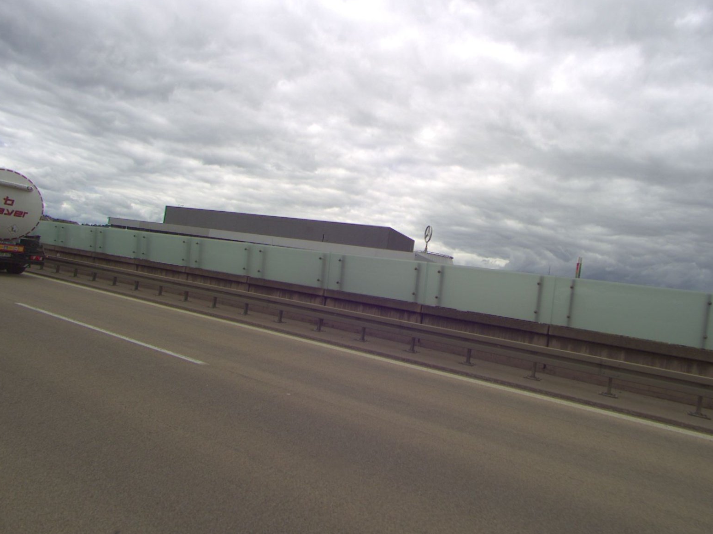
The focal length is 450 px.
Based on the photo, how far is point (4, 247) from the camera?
48.0 ft

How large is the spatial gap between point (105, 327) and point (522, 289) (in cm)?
842

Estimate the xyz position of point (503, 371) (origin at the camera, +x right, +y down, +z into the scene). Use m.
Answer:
(3.02, 2.06, 9.16)

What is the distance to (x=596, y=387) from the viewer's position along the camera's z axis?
8592 millimetres

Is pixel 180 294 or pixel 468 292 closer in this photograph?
pixel 468 292

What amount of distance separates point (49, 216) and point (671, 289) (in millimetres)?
18007

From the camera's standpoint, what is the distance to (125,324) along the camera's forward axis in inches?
366

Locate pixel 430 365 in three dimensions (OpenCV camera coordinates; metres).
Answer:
(1.48, 1.89, 8.92)

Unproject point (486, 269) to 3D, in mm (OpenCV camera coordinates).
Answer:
(2953, 63, 10242)

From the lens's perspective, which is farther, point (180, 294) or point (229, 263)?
point (180, 294)

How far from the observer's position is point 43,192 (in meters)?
15.7

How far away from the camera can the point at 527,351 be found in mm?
8486

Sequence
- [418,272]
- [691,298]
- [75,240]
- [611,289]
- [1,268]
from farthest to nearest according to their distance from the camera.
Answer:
[75,240] → [1,268] → [418,272] → [611,289] → [691,298]

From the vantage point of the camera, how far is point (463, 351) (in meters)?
10.5

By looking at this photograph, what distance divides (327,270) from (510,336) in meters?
5.35

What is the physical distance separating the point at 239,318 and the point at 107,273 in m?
7.09

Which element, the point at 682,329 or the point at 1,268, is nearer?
the point at 682,329

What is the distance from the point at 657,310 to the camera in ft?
27.7

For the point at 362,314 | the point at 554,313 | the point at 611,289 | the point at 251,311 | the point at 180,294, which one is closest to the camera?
the point at 611,289

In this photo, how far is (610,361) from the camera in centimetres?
763

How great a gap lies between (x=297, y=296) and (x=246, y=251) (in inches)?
98.6

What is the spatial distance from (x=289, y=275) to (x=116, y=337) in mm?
6222

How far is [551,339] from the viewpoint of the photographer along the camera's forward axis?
372 inches
